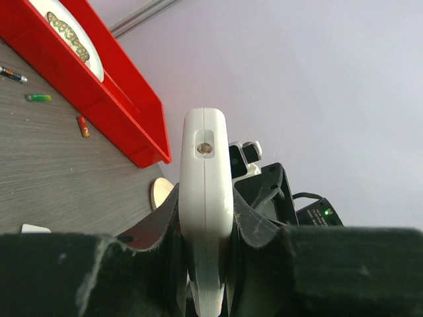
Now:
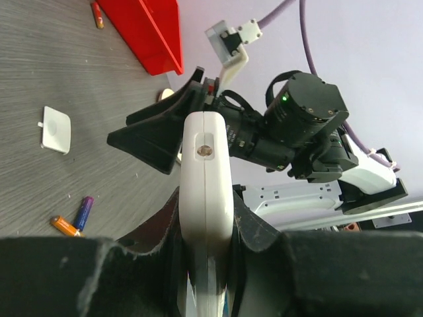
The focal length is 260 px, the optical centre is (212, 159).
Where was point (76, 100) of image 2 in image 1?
[60, 210]
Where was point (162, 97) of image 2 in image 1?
[155, 187]
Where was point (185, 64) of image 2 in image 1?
[172, 153]
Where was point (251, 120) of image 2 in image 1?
hidden
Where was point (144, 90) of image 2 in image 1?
[135, 184]
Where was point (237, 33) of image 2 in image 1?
hidden
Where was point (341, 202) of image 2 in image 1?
hidden
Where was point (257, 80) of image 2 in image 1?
hidden
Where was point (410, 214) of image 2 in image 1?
out of view
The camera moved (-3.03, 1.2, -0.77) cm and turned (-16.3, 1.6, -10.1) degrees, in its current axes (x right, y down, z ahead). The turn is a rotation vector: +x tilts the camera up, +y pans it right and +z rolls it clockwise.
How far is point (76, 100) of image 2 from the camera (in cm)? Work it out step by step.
Match in image 1: (60, 210)
Lens distortion: small
Without the rotation = (60, 210) rotated by (16.3, -1.6, 10.1) degrees = (50, 107)
Shift in x = 50 - 76 = -26 px
Pixels from centre = 50 - 212 = -162 px
Depth = (focal length * move right - pixels from centre * move ahead) / shift = (260 * (-3.03) - (-162) * (-0.77)) / (-26) = (-787.8 - 124.74) / (-26) = -912.54 / (-26) = 35.1 cm
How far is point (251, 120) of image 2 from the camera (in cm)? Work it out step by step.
Match in image 1: hidden, so can't triangulate
Estimated depth: about 29.1 cm
